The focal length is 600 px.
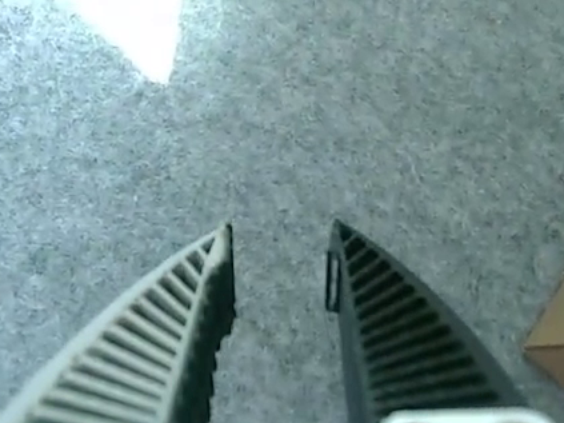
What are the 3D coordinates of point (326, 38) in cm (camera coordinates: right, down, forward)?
(2.2, -8.5, 29.1)

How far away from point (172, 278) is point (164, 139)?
6.11 inches

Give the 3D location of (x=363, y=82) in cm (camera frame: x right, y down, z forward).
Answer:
(4.0, -6.3, 28.9)

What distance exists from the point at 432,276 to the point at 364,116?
0.266 ft

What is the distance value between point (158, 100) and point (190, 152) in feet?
0.093

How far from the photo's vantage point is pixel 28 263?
0.244m

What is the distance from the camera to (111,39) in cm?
27.0

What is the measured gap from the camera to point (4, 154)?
0.251m

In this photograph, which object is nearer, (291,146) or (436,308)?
(436,308)

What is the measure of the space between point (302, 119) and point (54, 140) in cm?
10.8

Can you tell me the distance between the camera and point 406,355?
97mm

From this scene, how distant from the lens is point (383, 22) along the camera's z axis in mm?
303

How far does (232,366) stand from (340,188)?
0.294 ft

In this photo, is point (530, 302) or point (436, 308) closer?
point (436, 308)

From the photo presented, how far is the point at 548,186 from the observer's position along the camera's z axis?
302 millimetres

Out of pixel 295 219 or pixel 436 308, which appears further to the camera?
pixel 295 219

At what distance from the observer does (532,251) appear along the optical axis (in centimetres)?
29.0

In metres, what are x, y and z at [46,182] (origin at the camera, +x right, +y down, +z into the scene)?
(-0.097, -0.012, 0.250)

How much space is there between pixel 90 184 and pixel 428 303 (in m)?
0.181

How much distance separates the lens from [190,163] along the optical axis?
26.1 cm

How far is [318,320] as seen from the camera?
253mm
